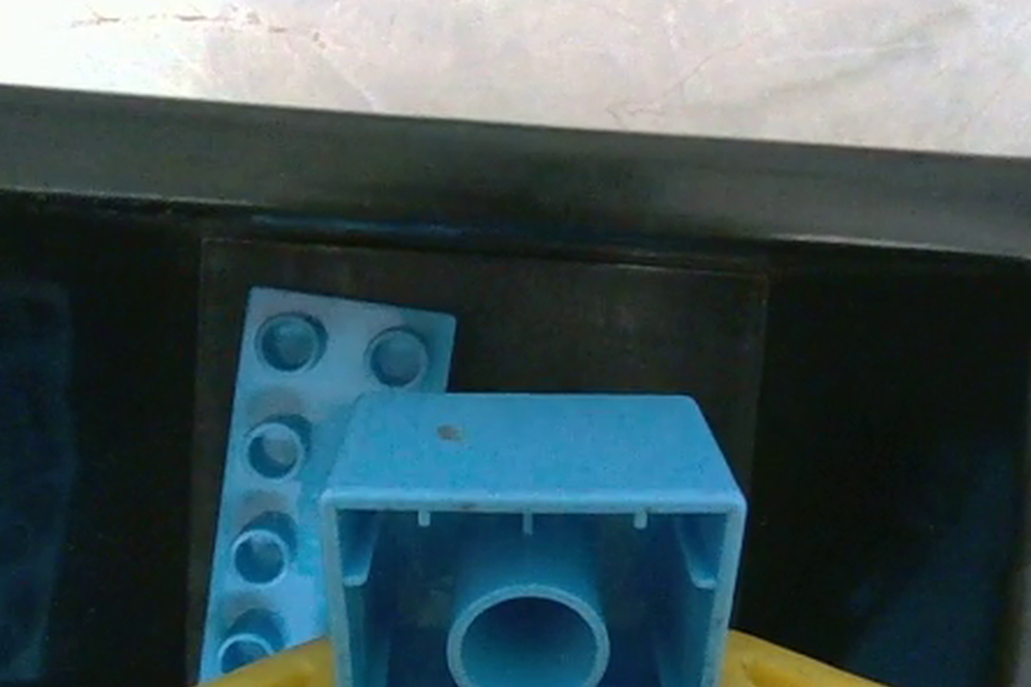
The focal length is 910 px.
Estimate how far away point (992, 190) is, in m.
0.081
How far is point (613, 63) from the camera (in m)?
0.156
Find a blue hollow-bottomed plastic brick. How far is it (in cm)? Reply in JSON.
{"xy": [530, 549], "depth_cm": 7.1}
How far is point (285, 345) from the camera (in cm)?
13.7
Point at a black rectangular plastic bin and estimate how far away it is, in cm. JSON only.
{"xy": [484, 167], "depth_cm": 8.0}
